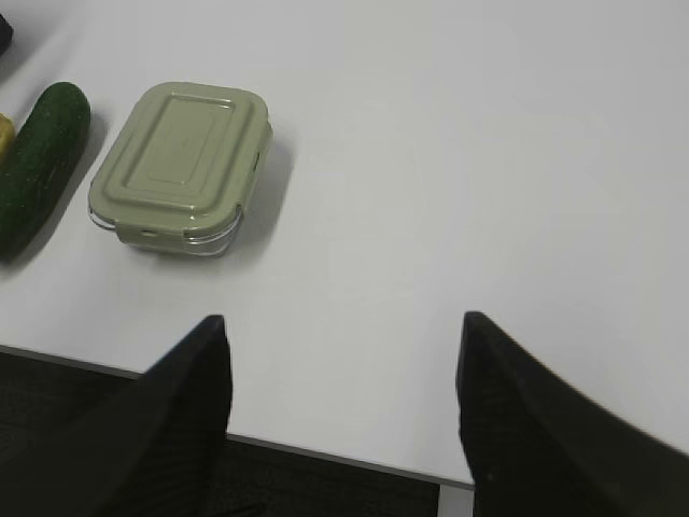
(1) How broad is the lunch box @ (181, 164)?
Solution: 107 millimeters.
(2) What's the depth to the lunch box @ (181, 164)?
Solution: 371 millimeters.
